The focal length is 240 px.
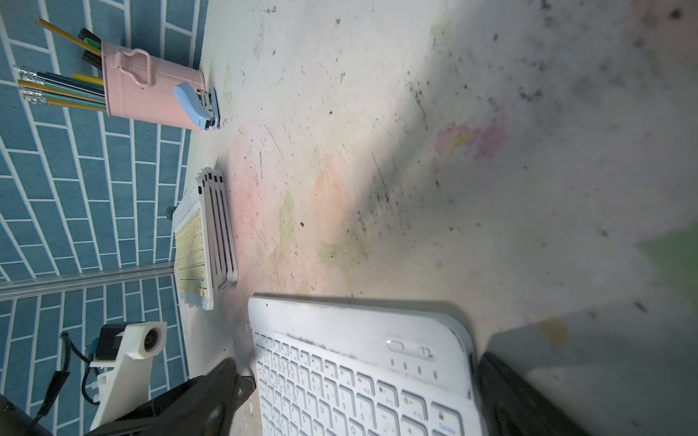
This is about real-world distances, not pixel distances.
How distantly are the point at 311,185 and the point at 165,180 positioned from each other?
1.972 feet

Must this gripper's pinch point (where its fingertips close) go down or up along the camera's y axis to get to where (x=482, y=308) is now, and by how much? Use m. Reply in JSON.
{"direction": "up", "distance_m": 0.020}

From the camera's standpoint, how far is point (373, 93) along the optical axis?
131mm

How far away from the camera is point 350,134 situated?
5.77 inches

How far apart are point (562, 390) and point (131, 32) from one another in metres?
0.592

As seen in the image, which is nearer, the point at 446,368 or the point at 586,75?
the point at 586,75

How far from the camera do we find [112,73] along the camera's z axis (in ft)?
1.053

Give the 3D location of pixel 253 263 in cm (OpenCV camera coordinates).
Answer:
(-11.3, 4.1, 28.1)

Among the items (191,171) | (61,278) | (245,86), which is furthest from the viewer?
(61,278)

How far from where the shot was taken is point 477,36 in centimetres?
9.2

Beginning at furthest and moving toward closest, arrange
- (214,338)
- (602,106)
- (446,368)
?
(214,338) → (446,368) → (602,106)

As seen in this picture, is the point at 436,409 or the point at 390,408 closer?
the point at 436,409

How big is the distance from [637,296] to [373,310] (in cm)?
9.9

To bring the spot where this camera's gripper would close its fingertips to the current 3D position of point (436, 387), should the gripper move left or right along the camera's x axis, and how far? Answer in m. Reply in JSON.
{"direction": "right", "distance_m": 0.037}

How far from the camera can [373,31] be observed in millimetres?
129

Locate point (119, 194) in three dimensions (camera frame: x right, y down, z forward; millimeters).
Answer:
(-544, -69, 571)

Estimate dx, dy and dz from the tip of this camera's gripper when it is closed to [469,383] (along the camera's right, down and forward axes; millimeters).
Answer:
(46, 8, 3)

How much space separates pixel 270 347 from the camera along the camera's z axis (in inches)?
9.75

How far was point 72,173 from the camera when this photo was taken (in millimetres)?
491

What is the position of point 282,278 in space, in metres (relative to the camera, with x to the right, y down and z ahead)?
(-0.064, 0.046, 0.227)

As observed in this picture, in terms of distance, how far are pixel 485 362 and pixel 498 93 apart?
0.091 m

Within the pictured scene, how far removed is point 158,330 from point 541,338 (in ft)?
1.059

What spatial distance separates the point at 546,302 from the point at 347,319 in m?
0.103

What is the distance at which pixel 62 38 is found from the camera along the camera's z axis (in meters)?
0.346

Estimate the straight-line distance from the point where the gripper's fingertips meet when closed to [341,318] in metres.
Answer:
0.062

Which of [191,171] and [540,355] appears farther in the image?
[191,171]

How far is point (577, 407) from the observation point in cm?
7.7
